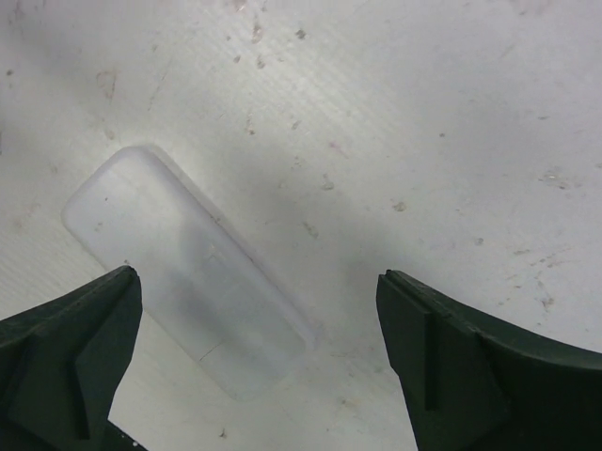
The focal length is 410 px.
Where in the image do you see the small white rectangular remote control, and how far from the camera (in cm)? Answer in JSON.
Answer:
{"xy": [186, 268], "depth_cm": 18.7}

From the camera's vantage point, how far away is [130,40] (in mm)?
185

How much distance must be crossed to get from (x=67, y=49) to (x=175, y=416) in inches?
7.82

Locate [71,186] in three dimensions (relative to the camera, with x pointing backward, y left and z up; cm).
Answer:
(-19.7, 11.6, 2.0)

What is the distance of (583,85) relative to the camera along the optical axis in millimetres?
198

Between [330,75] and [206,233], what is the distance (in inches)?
3.68

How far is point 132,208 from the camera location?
18.1cm

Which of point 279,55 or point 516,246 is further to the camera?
point 516,246

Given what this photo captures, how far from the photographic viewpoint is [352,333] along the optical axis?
21.5 centimetres

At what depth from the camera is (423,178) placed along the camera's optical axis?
202 millimetres

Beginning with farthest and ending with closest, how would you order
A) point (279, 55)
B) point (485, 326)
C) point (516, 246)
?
point (516, 246), point (279, 55), point (485, 326)

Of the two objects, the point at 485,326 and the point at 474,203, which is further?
the point at 474,203

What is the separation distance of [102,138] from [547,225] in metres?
0.223

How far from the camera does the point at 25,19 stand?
7.15 inches

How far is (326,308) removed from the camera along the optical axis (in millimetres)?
212

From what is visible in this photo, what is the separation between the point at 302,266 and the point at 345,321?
0.122ft

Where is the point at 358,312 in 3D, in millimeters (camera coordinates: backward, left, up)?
(-213, -29, -45)

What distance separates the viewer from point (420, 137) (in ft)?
0.653
